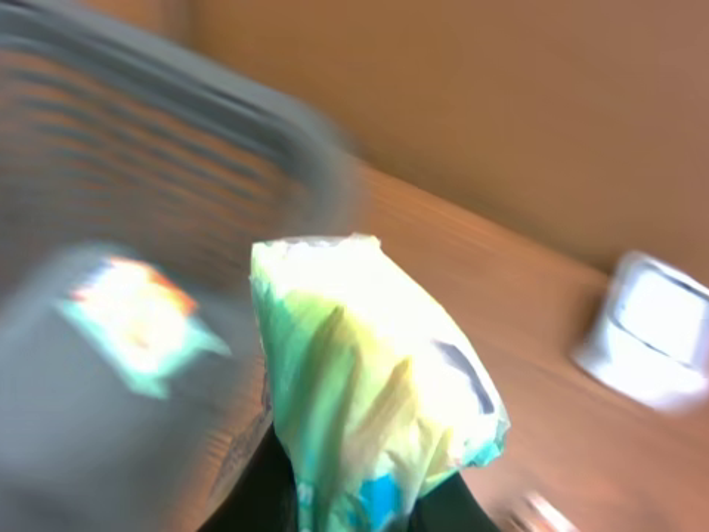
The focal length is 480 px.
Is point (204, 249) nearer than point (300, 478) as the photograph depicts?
No

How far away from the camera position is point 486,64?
1.617ft

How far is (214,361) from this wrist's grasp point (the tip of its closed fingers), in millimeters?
372

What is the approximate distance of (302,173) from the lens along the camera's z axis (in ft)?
0.89

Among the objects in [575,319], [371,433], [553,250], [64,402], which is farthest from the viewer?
[553,250]

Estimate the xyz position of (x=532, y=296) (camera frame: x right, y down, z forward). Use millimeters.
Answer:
(214, 36, 578)

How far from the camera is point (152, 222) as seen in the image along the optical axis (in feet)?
1.36

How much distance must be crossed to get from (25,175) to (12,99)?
7.4 centimetres

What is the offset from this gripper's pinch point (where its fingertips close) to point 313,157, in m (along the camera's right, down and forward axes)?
(-0.020, -0.093, 0.166)

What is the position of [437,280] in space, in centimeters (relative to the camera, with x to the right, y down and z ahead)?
(9.8, 1.7, 56.7)

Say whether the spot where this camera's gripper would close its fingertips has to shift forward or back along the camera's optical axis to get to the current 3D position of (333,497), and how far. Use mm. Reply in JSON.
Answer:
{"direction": "back", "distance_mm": 35}

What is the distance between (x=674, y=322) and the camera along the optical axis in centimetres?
50.1

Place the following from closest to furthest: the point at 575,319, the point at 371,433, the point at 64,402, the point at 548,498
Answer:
the point at 371,433, the point at 64,402, the point at 548,498, the point at 575,319

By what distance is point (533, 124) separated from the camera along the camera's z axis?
0.52 metres

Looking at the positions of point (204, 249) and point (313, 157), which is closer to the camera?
point (313, 157)

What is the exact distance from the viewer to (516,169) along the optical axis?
576 millimetres

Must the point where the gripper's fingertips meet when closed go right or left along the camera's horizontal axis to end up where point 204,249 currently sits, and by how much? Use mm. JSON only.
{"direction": "left", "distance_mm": 127}

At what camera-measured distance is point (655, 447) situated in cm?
50.8

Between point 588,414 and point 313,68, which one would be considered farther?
point 313,68

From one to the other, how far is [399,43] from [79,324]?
43.1 centimetres

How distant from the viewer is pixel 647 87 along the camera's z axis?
0.44 metres

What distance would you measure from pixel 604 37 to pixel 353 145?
32.1cm

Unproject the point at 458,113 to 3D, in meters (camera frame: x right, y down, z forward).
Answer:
(0.119, -0.175, 0.551)

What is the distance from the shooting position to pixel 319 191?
0.26m

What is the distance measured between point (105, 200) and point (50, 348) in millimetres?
142

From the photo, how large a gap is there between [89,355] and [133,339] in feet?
0.13

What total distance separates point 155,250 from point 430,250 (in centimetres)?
31.2
